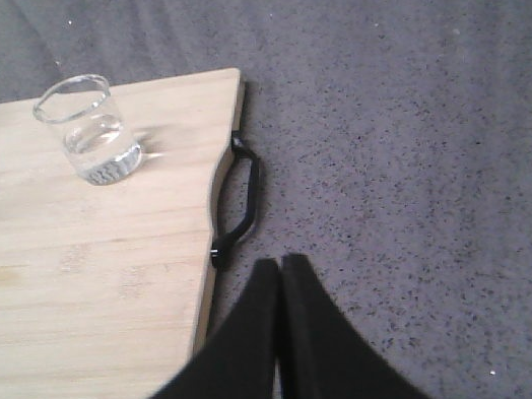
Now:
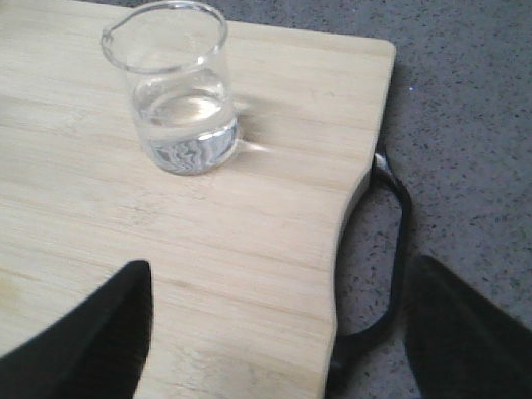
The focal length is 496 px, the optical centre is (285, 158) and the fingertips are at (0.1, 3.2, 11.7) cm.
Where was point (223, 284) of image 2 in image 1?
[143, 232]
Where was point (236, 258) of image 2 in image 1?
[149, 217]
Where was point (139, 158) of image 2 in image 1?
[79, 183]
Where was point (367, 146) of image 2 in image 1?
[224, 133]
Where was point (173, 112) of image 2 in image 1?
[92, 144]
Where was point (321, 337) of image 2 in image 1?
[204, 238]
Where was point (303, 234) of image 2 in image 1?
[188, 192]
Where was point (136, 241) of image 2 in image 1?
[86, 227]
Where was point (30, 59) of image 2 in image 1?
out of view
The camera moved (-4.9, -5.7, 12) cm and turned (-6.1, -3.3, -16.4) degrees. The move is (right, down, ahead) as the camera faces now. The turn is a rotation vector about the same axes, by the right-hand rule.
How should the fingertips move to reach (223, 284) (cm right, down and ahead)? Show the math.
Same point in image 1: (143, 232)
Lens distortion: small
Without the rotation = (143, 232) rotated by (6.1, 3.3, 16.4) degrees = (167, 141)
Shift in y = 141 - 284 = -143 px
Pixels from centre = 141 - 158 = -17 px
Depth = (focal length * move down - pixels from centre * move ahead) / shift = (496 * (-5.7) - (-17) * 12) / (-143) = (-2827.2 - (-204)) / (-143) = -2623.2 / (-143) = 18.3 cm
Right of the camera = (x - centre x) * depth / focal length = (223 - 285) * 18.3 / 496 = -2.3 cm
Down from the camera = (y - centre y) * depth / focal length = (284 - 158) * 18.3 / 496 = 4.6 cm
From the fingertips = (right, down, depth) - fingertips = (-2.3, 4.6, 18.3) - (0.1, 3.2, 11.7) = (-2.4, 1.4, 6.6) cm
If I closed now, would that point be between the fingertips? no
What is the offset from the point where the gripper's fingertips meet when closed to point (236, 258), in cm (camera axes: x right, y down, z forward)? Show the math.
Same point in image 1: (149, 217)
Lens distortion: small
Without the rotation = (149, 217) rotated by (6.1, 3.3, 16.4) degrees = (176, 128)
Shift in y = 128 - 258 = -130 px
Pixels from centre = 128 - 158 = -30 px
Depth = (focal length * move down - pixels from centre * move ahead) / shift = (496 * (-5.7) - (-30) * 12) / (-130) = (-2827.2 - (-360)) / (-130) = -2467.2 / (-130) = 19.0 cm
Right of the camera = (x - centre x) * depth / focal length = (236 - 285) * 19.0 / 496 = -1.9 cm
Down from the camera = (y - centre y) * depth / focal length = (258 - 158) * 19.0 / 496 = 3.8 cm
From the fingertips = (right, down, depth) - fingertips = (-1.9, 3.8, 19.0) - (0.1, 3.2, 11.7) = (-2.0, 0.6, 7.3) cm
If I closed now, would that point be between the fingertips? no
